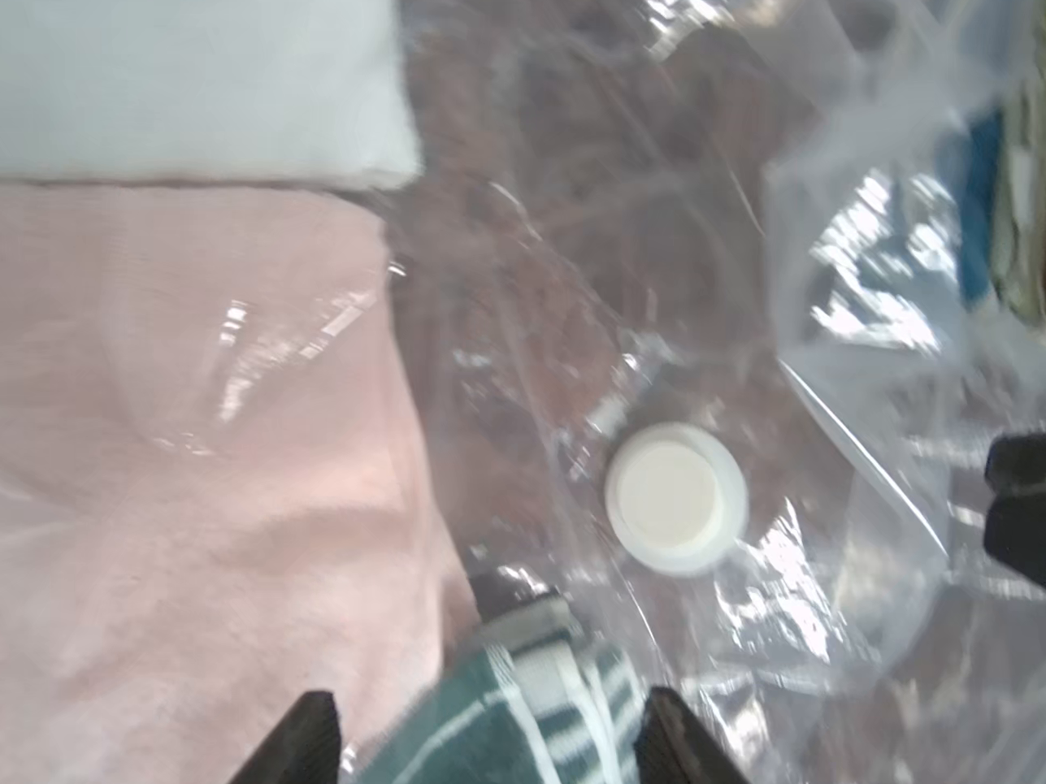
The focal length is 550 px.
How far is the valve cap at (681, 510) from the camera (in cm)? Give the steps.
Actual size ≈ 7.0 cm
Edge pixels: (637, 431), (714, 567)
Apparent size = sqrt((714 - 637)^2 + (567 - 431)^2) = 156 px
Distance from the camera = focal length * actual size / apparent size = 550 * 7.0 / 156 = 24.7 cm
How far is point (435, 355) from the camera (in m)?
0.214
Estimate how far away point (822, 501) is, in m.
0.273
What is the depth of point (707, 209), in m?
0.256
